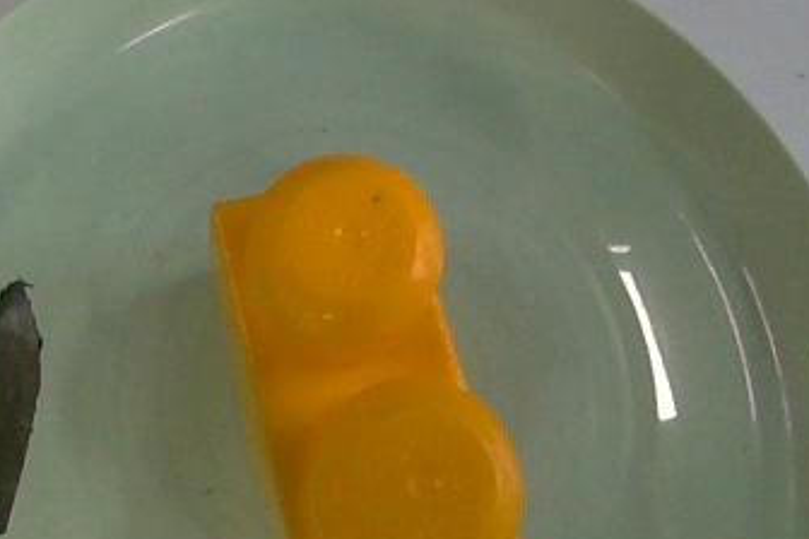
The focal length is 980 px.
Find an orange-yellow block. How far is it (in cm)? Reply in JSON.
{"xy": [369, 391], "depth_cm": 12.6}
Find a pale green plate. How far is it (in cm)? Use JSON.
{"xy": [80, 162], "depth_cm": 18.4}
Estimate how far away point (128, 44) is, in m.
0.19
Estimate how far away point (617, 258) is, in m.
0.19
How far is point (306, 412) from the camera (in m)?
0.13
